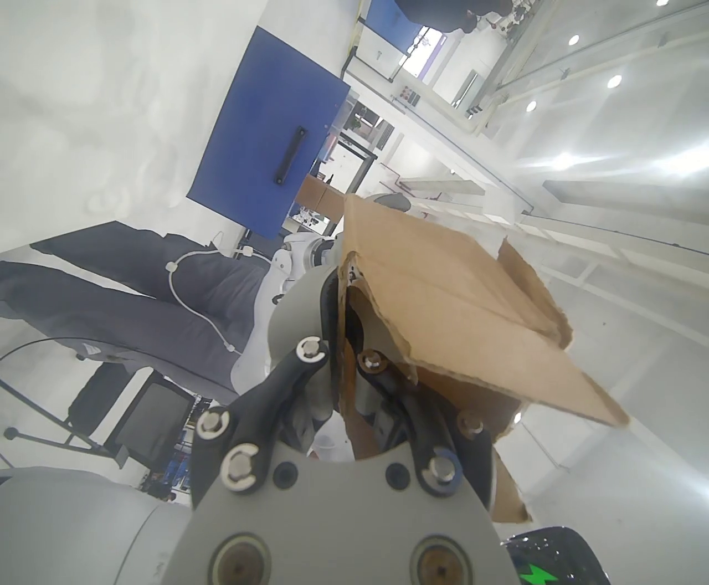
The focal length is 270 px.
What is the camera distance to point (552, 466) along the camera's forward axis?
427.5 cm

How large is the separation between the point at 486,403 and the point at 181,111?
511 millimetres

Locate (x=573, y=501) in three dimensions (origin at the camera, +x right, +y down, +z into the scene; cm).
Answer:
(365.3, 333.8, 384.5)

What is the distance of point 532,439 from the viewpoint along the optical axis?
468.7 centimetres

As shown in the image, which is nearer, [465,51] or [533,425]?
[533,425]

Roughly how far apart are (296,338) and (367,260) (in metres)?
0.04

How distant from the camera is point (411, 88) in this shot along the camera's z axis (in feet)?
17.32

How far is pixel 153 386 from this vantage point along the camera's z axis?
1503mm

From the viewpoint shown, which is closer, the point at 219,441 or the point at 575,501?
the point at 219,441

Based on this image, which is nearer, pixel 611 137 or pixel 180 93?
pixel 180 93

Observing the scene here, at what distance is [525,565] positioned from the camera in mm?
379

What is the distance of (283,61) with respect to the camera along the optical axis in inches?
21.40

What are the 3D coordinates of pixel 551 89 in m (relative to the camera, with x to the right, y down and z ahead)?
(3.820, -3.743, 4.516)

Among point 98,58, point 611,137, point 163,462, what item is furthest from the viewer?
point 611,137

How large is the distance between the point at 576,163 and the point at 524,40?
264.5 cm

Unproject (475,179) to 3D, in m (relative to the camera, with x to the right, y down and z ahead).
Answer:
(3.008, -2.583, 5.975)

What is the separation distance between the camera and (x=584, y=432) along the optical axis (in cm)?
383.5

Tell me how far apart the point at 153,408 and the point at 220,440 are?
6.097ft

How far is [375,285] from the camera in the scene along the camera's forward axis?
3.38 inches

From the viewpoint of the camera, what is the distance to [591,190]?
4.46 meters

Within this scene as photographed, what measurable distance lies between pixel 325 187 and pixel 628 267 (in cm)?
590.9

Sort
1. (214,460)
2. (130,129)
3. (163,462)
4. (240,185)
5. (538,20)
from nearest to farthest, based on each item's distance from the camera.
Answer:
(214,460) → (130,129) → (240,185) → (163,462) → (538,20)

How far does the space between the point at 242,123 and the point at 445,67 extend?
23.404ft
